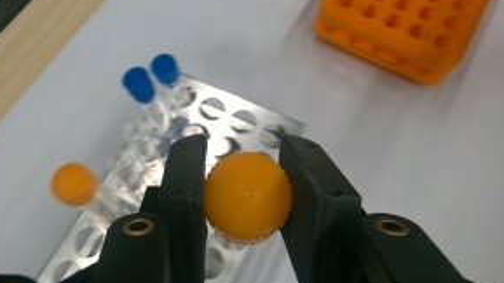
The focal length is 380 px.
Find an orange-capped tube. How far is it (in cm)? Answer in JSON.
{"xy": [248, 196], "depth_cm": 8.8}
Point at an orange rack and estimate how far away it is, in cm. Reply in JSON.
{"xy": [421, 2], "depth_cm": 32.8}
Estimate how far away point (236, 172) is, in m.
0.09
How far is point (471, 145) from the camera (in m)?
0.32
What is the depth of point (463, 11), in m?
0.33
